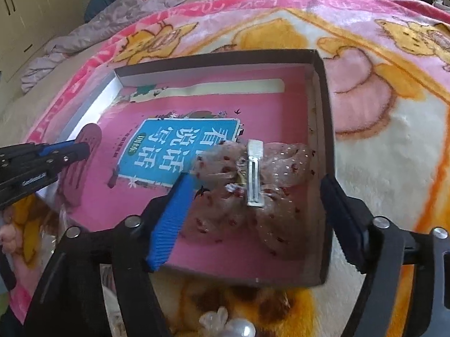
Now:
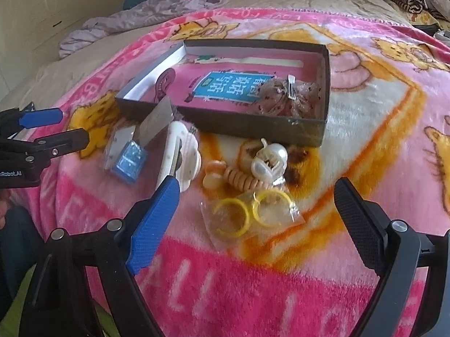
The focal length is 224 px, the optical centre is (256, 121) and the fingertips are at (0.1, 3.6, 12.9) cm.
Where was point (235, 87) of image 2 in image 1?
[173, 156]
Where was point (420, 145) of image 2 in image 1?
out of view
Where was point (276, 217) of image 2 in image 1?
out of view
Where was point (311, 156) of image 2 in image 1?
[298, 309]
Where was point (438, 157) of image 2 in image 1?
out of view
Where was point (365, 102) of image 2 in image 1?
[393, 160]
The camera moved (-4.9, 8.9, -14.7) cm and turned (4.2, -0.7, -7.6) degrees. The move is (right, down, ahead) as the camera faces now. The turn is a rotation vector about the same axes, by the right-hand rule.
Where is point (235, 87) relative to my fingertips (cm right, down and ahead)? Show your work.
Match in image 1: (173, 156)
Lens distortion: small
With the camera's turn undone = (173, 156) rotated by (-4.2, 0.7, 7.6) degrees = (170, 162)
Parallax in y = 162 - 87 = 75 px
Pixels from centre = 162 - 121 = 41 px
Depth = (focal length * move down - pixels from centre * move ahead) / parallax = (224 * 8.9 - 41 * (-14.7)) / 75 = (1993.6 - (-602.7)) / 75 = 2596.3 / 75 = 34.6 cm
Right of the camera = (x - centre x) * depth / focal length = (235 - 256) * 34.6 / 224 = -3.2 cm
Down from the camera = (y - centre y) * depth / focal length = (87 - 121) * 34.6 / 224 = -5.3 cm
From the fingertips = (right, down, depth) - fingertips = (-3.2, -5.3, 34.6) - (0.1, 3.6, 12.9) = (-3.3, -8.9, 21.7) cm
Is that point where the fingertips would close? no
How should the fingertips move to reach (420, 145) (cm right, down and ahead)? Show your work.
Match in image 1: out of view, so can't triangulate
Estimated depth ≈ 22.7 cm
Right of the camera ≈ 20.8 cm
Down from the camera ≈ 3.1 cm
From the fingertips = (right, down, depth) - fingertips = (20.8, 3.1, 22.7) - (0.1, 3.6, 12.9) = (20.7, -0.5, 9.8) cm
Is that point where the fingertips would close? no
